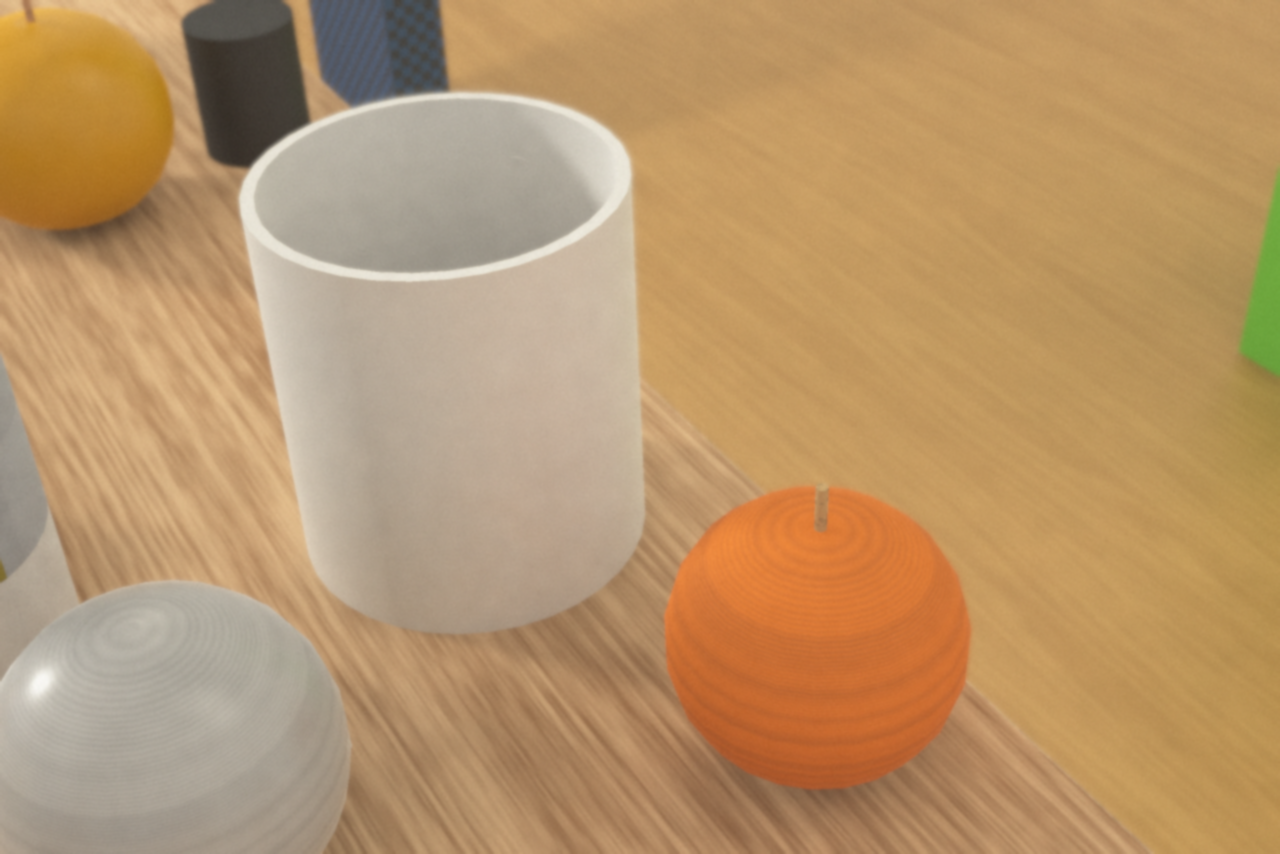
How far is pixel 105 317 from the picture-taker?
1.635ft

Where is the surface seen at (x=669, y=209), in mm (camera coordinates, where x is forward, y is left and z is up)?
(1884, -33, 244)

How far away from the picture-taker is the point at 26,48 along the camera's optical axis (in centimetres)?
50.1

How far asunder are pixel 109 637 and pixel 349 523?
8.9 cm

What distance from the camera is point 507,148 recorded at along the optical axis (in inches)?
15.69

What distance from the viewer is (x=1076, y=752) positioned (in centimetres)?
122.4

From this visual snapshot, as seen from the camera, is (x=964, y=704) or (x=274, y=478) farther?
(x=274, y=478)

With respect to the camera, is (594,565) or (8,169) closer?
(594,565)

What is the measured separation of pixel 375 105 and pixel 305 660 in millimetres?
145

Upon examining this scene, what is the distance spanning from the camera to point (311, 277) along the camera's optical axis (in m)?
0.335

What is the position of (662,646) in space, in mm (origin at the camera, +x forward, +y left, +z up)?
(379, -5, -50)

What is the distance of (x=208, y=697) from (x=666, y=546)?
146mm

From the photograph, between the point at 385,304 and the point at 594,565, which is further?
the point at 594,565

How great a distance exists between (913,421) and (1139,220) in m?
0.459

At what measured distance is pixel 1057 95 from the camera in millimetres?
2081

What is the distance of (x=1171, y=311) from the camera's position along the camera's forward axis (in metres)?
1.685

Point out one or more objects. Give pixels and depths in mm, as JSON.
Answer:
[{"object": "mug", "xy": [459, 376], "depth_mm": 342}]

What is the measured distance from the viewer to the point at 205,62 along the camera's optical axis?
1.805 ft
